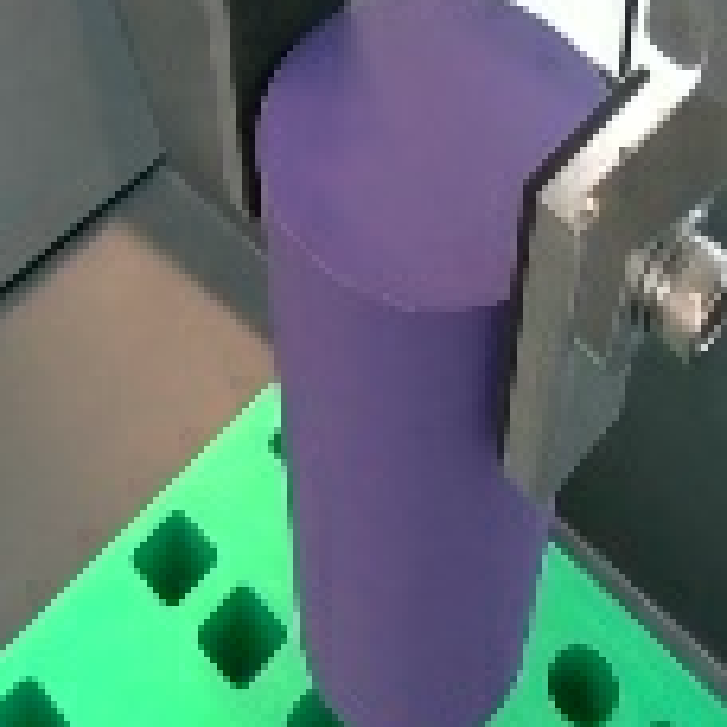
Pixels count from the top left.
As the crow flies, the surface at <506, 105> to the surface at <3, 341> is 0.431m.
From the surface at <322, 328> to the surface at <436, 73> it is 0.033m.
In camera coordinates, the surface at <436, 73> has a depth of 0.144m.
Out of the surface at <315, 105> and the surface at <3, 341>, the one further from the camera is the surface at <3, 341>.
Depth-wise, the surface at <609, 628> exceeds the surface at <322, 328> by 0.254m.
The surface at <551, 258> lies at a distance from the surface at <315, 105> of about 0.043m.
